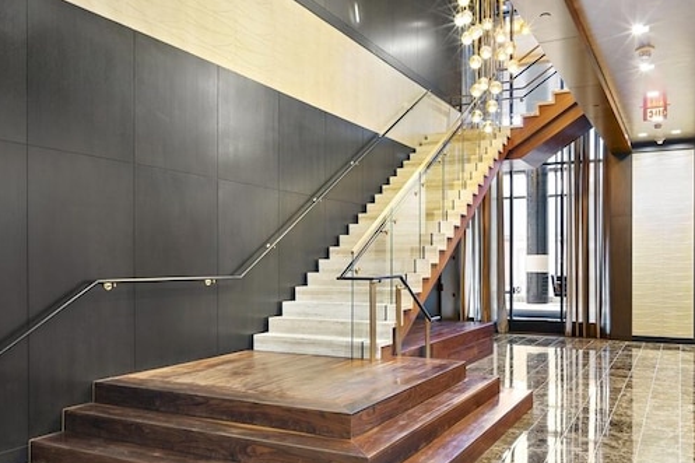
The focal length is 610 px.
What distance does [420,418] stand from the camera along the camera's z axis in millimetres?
4424

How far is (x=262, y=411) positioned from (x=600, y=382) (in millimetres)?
4869

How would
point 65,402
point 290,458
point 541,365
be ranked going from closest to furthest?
point 290,458
point 65,402
point 541,365

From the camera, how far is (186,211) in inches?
237

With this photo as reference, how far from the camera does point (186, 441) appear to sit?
13.8ft

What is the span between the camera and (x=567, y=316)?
11.8 meters

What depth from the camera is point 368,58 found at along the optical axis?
938 cm

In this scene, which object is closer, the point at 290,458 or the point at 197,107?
the point at 290,458

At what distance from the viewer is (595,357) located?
30.4ft

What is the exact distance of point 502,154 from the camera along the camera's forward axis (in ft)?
34.5

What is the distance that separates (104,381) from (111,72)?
2588mm

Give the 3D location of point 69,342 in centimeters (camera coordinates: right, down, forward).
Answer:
(-218, 87, 490)

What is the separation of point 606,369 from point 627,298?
3.48 metres

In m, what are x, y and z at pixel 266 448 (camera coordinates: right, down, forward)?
(-0.52, 1.39, 3.89)

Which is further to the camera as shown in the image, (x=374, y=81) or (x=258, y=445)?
(x=374, y=81)

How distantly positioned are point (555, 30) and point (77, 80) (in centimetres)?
405

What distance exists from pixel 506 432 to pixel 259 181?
12.5 feet

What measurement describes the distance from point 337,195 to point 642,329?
667 centimetres

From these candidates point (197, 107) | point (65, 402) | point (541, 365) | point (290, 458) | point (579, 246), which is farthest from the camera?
point (579, 246)

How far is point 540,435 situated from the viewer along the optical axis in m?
5.08

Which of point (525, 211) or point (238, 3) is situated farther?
point (525, 211)

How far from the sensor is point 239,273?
21.8ft

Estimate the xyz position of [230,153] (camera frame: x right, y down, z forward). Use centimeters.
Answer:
(-124, -83, 659)
